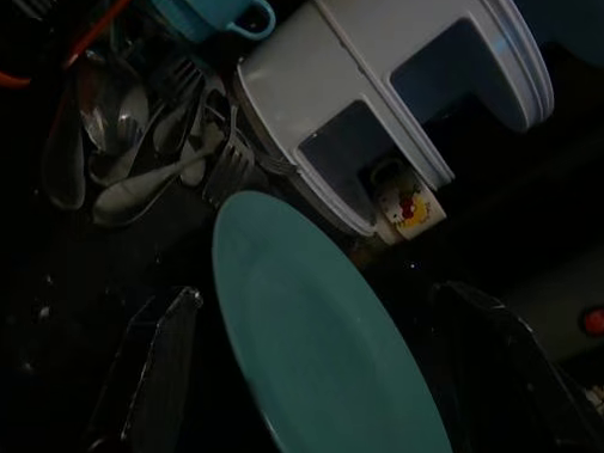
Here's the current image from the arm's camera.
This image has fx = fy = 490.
### Of the spot at 499,40 and the spot at 128,214, which one is farther from the camera?
[a] the spot at 128,214
[b] the spot at 499,40
[b] the spot at 499,40

### Of the spot at 343,408 and the spot at 355,172, which one is farther from the camera?
[a] the spot at 343,408
[b] the spot at 355,172
[b] the spot at 355,172

### Of the spot at 495,112 and the spot at 244,259, which one is farther from the camera?
[a] the spot at 495,112
[b] the spot at 244,259
[a] the spot at 495,112

### What is the depth value of the spot at 273,17?
[a] 3 inches
[b] 10 inches
[c] 6 inches
[d] 18 inches
[d] 18 inches

